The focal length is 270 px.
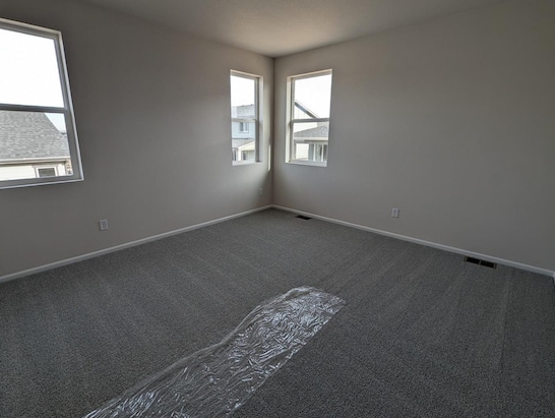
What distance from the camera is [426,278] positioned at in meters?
2.74

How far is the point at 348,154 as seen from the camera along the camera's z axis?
396cm

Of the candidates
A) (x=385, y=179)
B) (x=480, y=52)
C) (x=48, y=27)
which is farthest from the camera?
(x=385, y=179)

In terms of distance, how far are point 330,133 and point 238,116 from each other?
1.48 m

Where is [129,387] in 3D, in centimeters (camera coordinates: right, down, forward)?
(-82, 98, 149)

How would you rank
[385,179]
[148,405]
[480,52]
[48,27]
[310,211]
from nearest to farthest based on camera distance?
[148,405] → [48,27] → [480,52] → [385,179] → [310,211]

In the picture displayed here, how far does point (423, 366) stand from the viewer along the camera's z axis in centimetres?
173

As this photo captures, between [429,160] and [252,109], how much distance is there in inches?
108

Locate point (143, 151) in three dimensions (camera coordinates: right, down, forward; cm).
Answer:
(-161, -70, 317)

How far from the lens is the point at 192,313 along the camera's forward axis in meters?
2.12

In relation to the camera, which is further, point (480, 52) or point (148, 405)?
point (480, 52)

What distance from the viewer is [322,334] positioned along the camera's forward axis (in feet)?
6.42

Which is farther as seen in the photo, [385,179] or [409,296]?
[385,179]

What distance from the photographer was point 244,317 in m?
2.09

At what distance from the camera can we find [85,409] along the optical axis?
4.49 feet

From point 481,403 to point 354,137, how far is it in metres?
3.09

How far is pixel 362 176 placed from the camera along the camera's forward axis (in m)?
3.89

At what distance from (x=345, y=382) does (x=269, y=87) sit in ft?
13.9

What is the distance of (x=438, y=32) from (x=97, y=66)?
3.64 m

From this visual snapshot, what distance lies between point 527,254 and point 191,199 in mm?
3895

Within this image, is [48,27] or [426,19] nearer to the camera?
[48,27]

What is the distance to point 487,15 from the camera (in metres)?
2.72

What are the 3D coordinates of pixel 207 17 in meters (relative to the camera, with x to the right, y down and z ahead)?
(-0.76, -2.07, 2.83)
